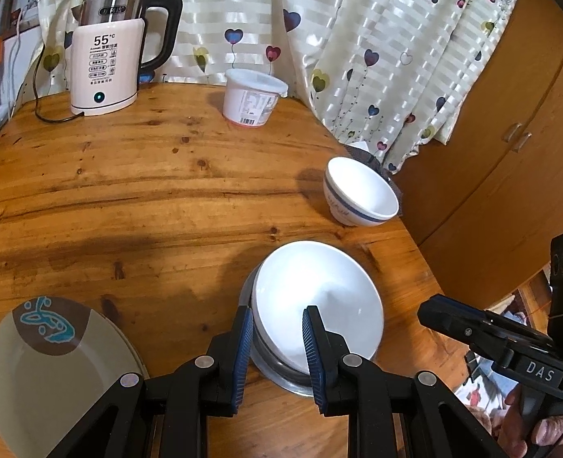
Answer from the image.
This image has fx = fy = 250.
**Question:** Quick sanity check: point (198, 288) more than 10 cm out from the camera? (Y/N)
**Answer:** Y

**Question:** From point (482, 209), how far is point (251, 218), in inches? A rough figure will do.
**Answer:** 36

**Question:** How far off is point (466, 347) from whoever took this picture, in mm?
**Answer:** 281

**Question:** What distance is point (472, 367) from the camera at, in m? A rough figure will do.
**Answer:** 0.26

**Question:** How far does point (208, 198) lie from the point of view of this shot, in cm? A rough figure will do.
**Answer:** 29

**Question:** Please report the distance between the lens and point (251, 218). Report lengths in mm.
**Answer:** 289

